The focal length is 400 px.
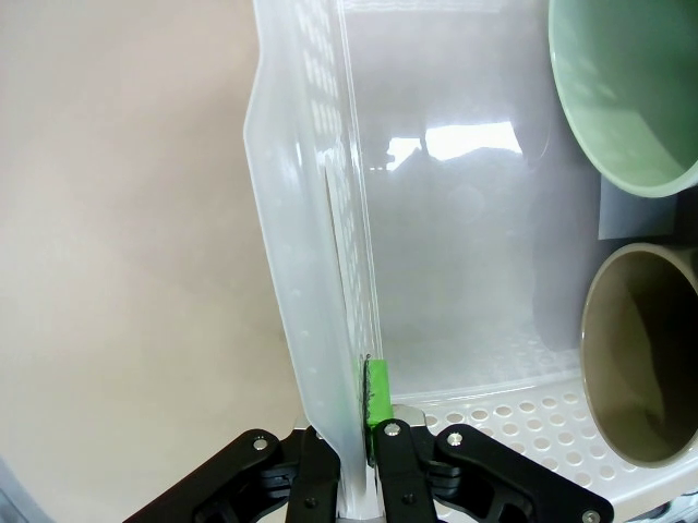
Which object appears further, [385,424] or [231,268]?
[231,268]

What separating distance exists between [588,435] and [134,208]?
23.8 centimetres

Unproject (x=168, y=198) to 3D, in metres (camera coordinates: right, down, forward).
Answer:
(-0.076, -0.029, 0.153)

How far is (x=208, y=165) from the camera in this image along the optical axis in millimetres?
148

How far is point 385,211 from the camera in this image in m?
0.162

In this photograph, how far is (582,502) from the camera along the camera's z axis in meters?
0.065

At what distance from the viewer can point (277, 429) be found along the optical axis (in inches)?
7.65

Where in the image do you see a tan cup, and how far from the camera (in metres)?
[645, 360], 0.157 metres

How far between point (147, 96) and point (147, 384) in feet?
0.473

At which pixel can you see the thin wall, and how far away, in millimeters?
(310, 219), 80 millimeters

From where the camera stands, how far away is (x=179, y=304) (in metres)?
0.170

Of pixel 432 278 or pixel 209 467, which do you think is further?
pixel 432 278

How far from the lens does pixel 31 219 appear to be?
0.513 ft

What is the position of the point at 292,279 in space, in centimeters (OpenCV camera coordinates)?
(-1.2, 0.3, 8.2)

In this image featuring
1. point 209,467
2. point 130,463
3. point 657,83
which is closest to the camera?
point 209,467

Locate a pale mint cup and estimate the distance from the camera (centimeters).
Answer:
[622, 98], 13.2 centimeters

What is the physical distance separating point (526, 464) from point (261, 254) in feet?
0.407

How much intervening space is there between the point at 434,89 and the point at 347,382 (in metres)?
0.117

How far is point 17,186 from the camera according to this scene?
15.0cm

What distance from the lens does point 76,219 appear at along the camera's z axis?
0.156 m
